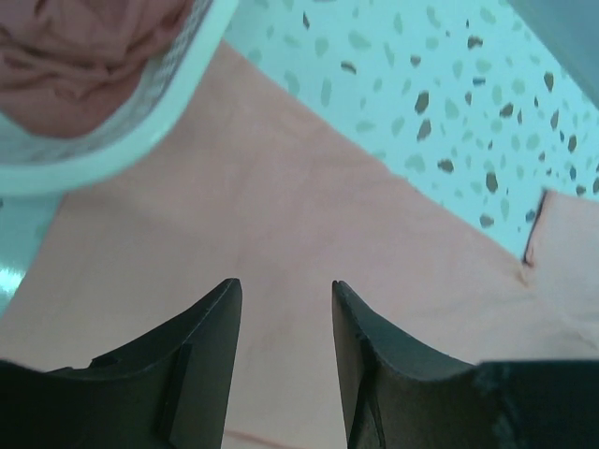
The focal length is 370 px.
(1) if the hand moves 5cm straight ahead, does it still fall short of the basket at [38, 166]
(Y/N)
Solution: N.
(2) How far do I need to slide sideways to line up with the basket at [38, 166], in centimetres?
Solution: Left by 8.9cm.
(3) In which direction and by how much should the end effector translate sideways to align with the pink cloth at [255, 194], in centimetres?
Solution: Left by 2.7cm.
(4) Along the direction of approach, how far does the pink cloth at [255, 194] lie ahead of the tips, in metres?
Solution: 0.109m.
